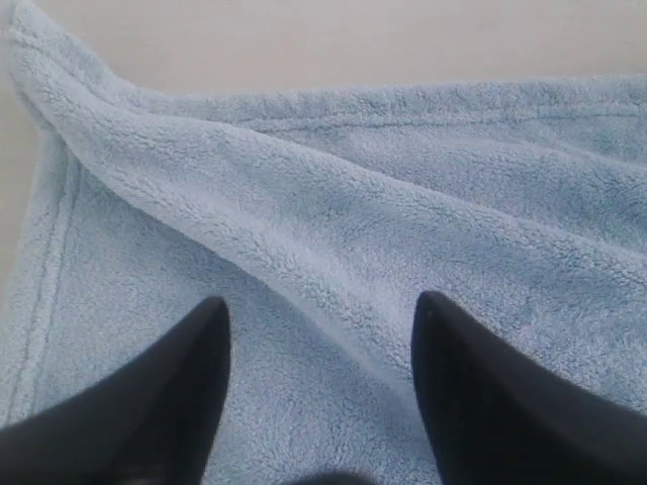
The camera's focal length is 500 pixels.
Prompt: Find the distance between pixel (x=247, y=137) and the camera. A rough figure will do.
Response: 223 mm.

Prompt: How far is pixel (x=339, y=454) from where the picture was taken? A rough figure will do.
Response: 196 mm.

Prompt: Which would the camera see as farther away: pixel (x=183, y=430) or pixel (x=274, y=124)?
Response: Pixel (x=274, y=124).

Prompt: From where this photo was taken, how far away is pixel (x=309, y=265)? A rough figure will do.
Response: 205 mm.

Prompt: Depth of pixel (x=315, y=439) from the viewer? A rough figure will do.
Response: 198 mm.

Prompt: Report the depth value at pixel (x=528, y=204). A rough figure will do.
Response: 226 mm.

